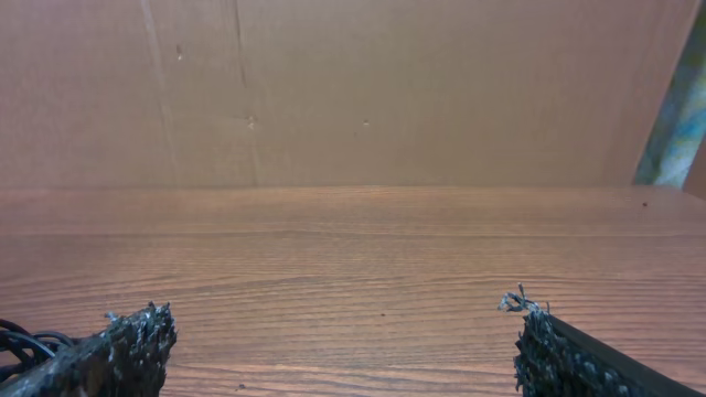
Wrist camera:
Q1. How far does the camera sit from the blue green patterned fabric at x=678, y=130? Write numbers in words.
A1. twenty-three inches

